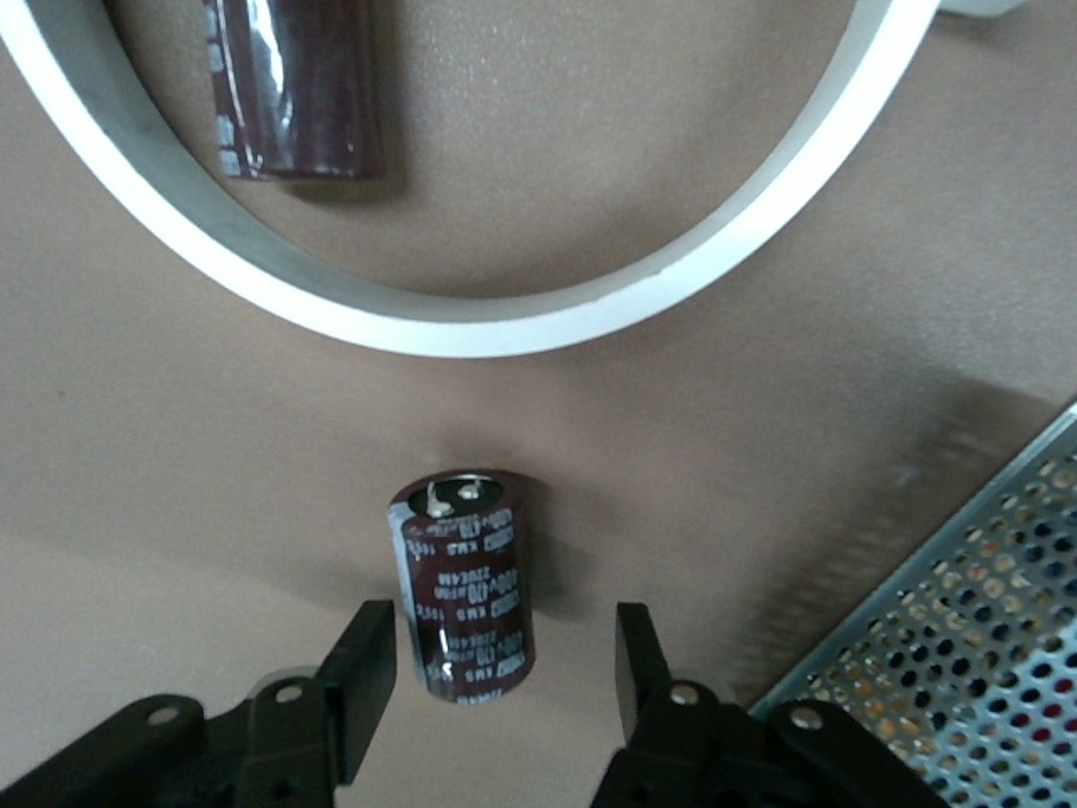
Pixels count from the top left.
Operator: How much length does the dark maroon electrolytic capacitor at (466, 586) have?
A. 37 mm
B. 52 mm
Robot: B.
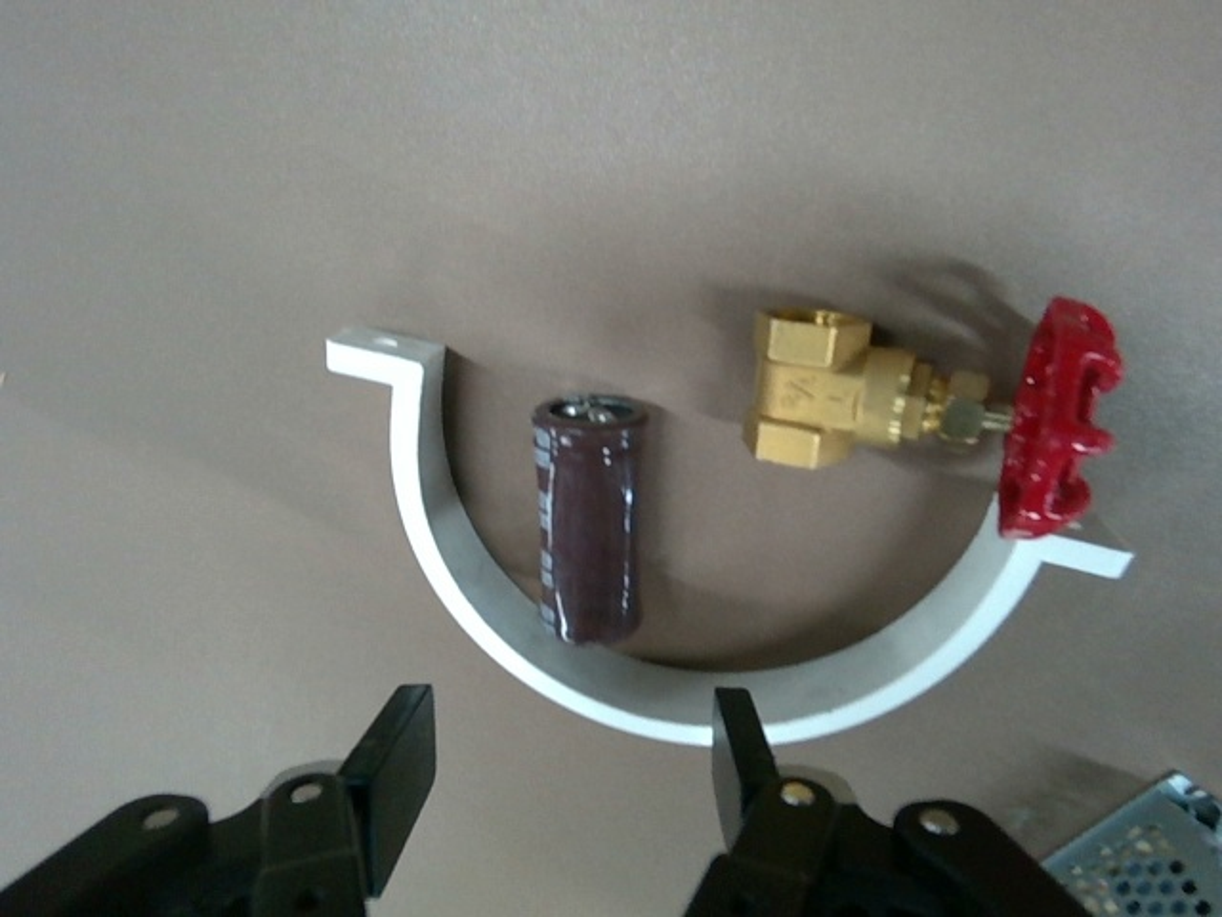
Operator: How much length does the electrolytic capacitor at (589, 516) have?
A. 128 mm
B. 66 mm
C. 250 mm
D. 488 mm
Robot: B.
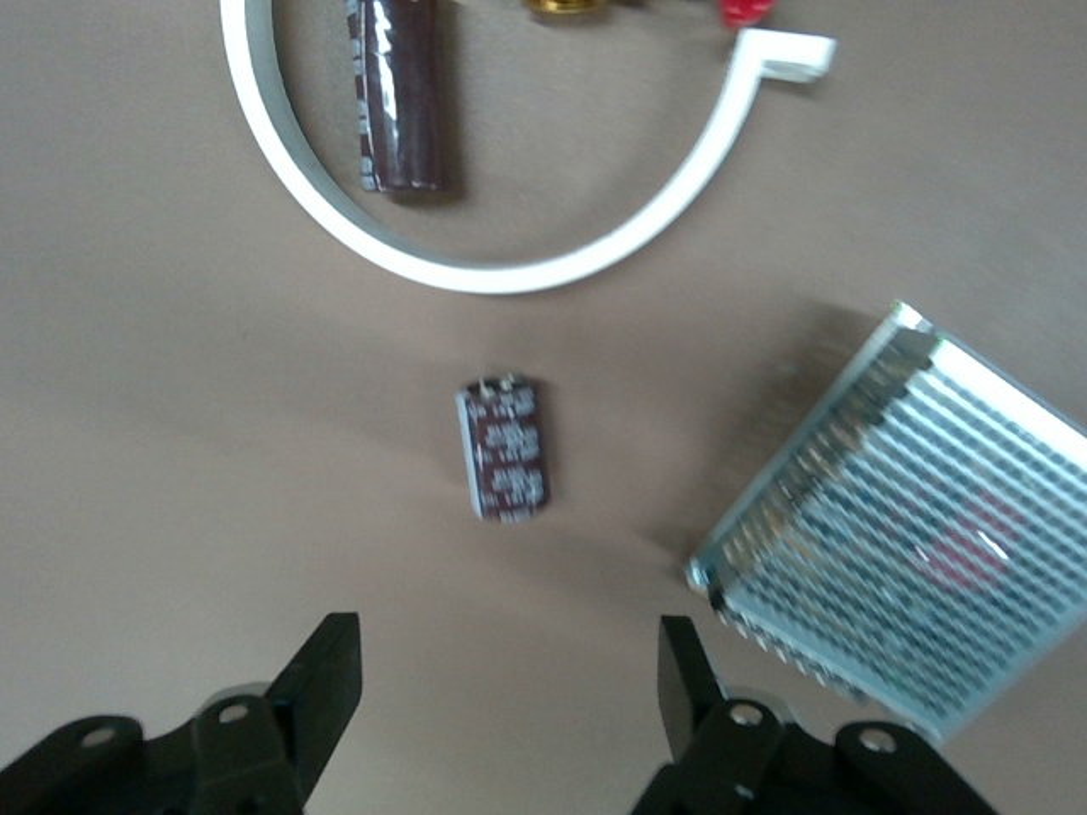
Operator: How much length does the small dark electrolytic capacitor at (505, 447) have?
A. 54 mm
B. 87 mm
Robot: A.
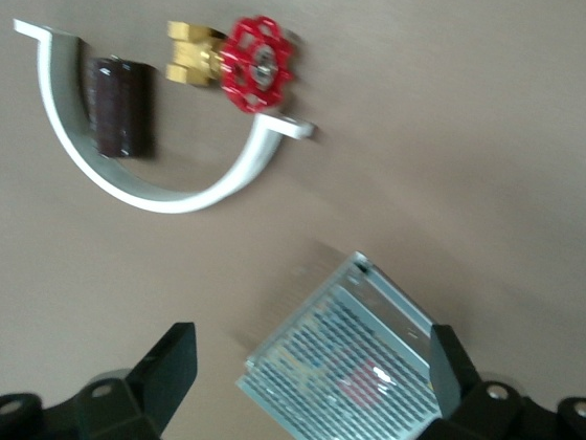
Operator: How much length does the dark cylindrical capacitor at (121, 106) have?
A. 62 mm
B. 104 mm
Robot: A.
